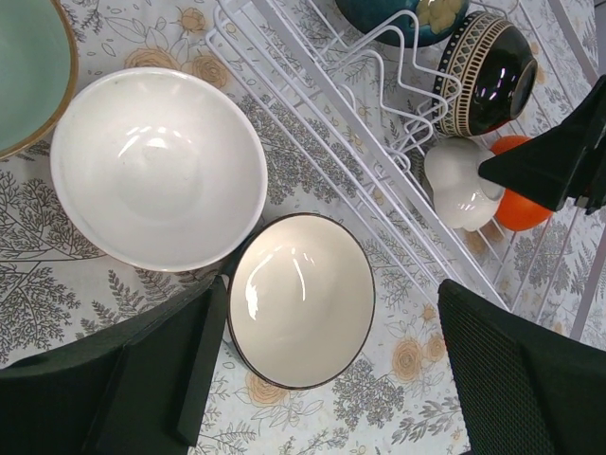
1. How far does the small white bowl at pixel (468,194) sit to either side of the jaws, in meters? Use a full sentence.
I need to move sideways to line up with the small white bowl at pixel (468,194), and the move is 0.125 m to the right.
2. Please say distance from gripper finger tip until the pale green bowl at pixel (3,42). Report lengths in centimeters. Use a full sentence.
The pale green bowl at pixel (3,42) is located 23.2 cm from the end effector's fingertips.
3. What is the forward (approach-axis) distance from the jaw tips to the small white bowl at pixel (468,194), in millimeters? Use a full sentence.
Moving straight along its axis, the tool tip reaches the level of the small white bowl at pixel (468,194) after 188 mm.
